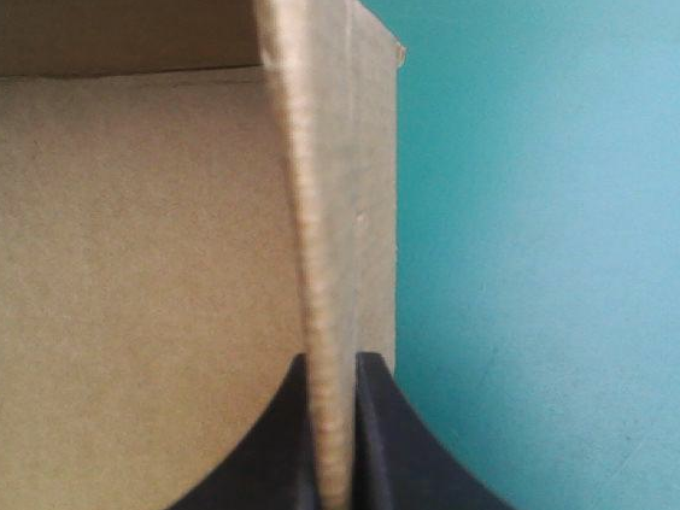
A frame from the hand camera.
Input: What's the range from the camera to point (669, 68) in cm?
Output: Around 38.0 centimetres.
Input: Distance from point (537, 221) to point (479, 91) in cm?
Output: 10.5 centimetres or so.
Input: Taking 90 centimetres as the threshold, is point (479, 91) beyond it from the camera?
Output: no
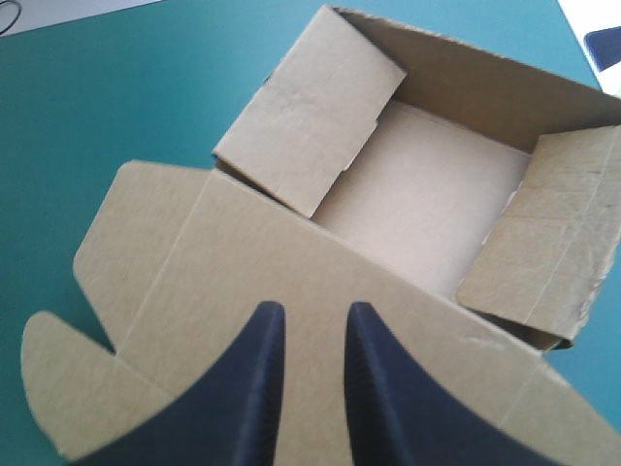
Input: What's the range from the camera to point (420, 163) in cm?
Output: Around 46.6 centimetres.
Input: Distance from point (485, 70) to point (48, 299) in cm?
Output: 45.7 centimetres or so.
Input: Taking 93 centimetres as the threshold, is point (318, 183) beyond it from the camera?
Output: no
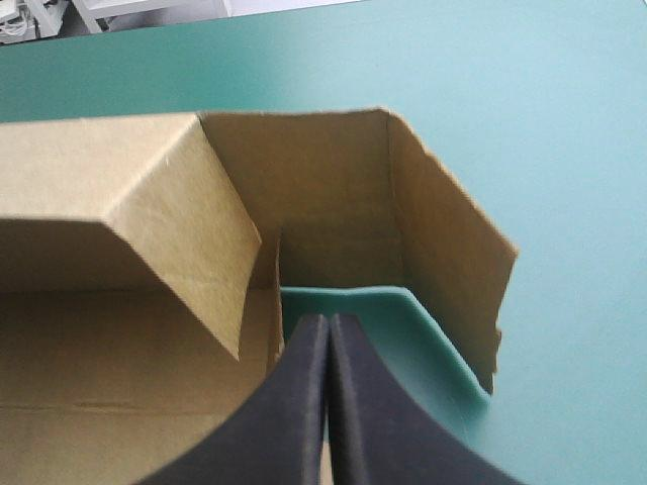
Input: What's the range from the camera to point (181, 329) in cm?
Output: Around 37.4 centimetres.
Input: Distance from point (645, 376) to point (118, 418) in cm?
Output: 34.5 centimetres or so.
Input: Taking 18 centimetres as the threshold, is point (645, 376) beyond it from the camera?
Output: yes
